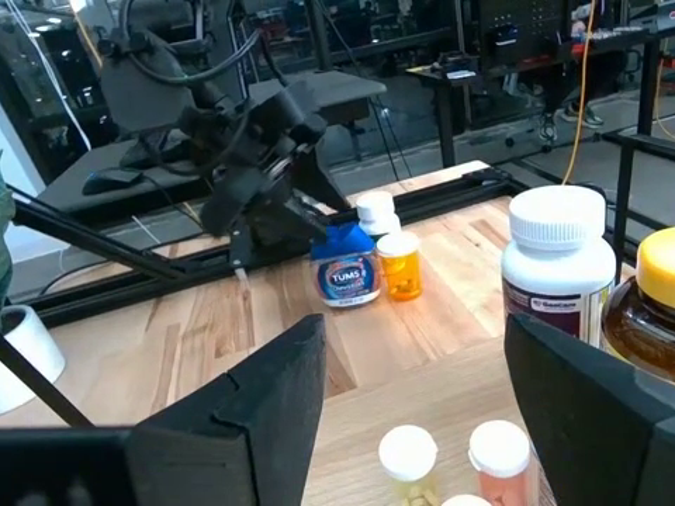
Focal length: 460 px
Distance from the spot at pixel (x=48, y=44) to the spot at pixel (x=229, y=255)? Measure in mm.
I'd say 3301 mm.
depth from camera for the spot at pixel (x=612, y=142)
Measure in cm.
It's 298.2 cm away.
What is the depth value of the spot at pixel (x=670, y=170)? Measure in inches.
It's about 95.6 in away.
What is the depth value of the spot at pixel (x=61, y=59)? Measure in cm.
Roughly 316.7 cm.
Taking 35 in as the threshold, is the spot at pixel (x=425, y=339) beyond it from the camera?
no
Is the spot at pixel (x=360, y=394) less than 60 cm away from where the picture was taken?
yes
